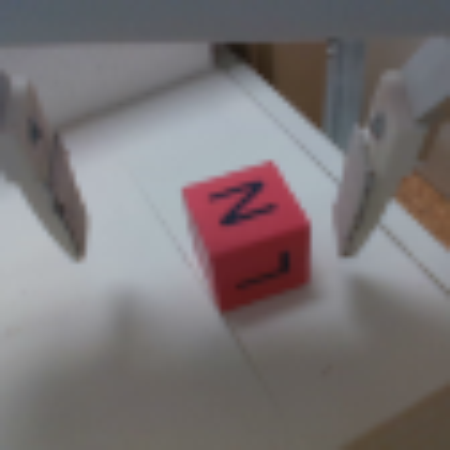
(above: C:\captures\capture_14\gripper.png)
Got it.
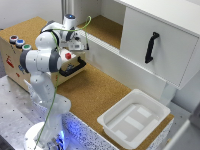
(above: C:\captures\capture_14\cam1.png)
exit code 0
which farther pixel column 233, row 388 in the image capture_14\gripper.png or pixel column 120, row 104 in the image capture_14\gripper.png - Pixel column 120, row 104 in the image capture_14\gripper.png.
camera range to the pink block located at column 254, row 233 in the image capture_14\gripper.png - 0.178m.
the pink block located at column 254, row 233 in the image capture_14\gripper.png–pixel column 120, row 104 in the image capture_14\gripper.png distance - 0.137m.
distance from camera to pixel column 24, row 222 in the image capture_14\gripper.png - 0.240m.
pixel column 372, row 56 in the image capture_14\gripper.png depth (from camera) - 0.385m.
